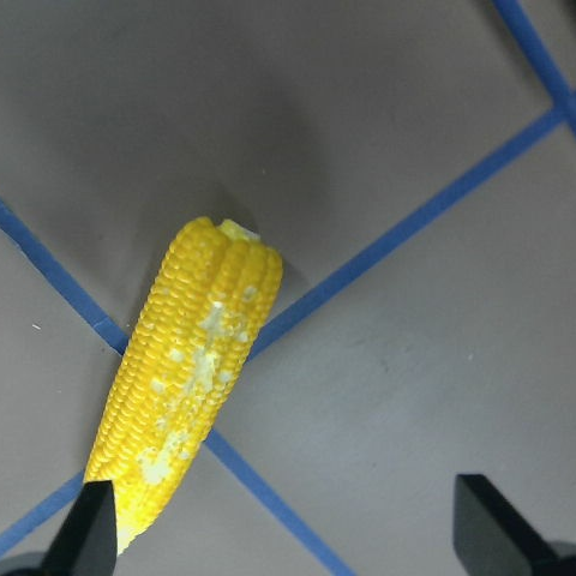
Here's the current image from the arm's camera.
the corn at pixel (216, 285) less than 170 millimeters from the end effector fingertips
yes

